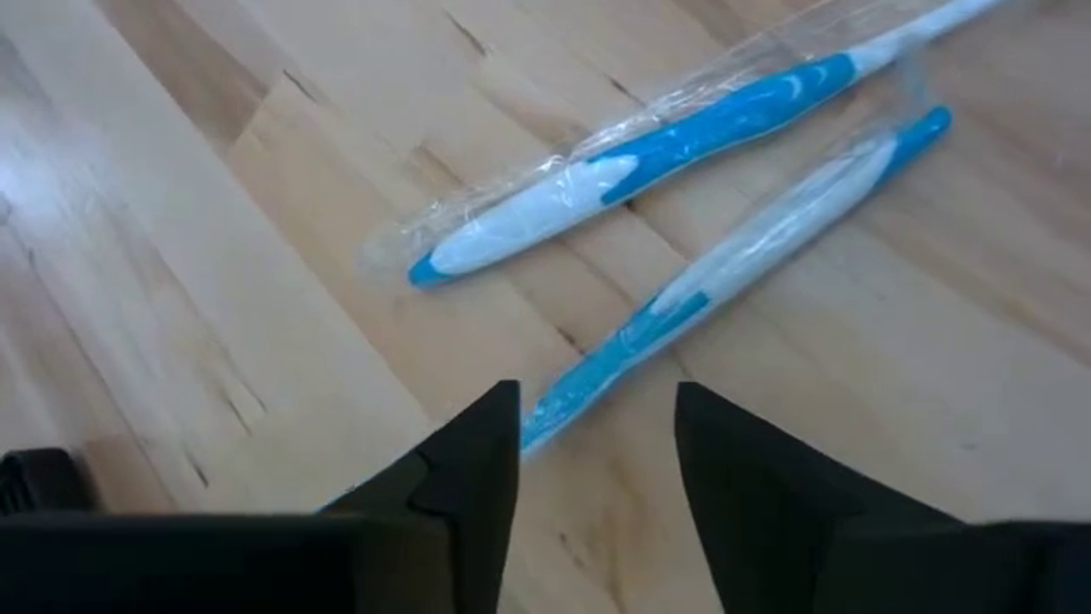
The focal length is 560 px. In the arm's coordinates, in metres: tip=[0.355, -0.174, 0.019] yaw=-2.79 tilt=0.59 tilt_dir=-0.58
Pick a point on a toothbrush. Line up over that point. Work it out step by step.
Toothbrush: at (815, 203)
Spot straight below the gripper: (632, 396)
Offset right in the image: about 0.042 m
Offset up in the image: about 0.042 m
Image right, in the arm's axes = (cos(yaw), sin(yaw)) = (cos(-2.79), sin(-2.79)) = (-0.939, -0.344)
Image up, in the arm's axes = (-sin(yaw), cos(yaw)) = (0.344, -0.939)
Move = offset right * image right + offset up * image up = 0.042 * (-0.939, -0.344) + 0.042 * (0.344, -0.939) = (-0.025, -0.054) m
New position = tip + move = (0.355, -0.174) + (-0.025, -0.054) = (0.330, -0.228) m
Length of the move = sqrt((-0.025)^2 + (-0.054)^2) = 0.060 m
Lined up before the move (within 0.02 m)? 0.060 >= 0.02, so no
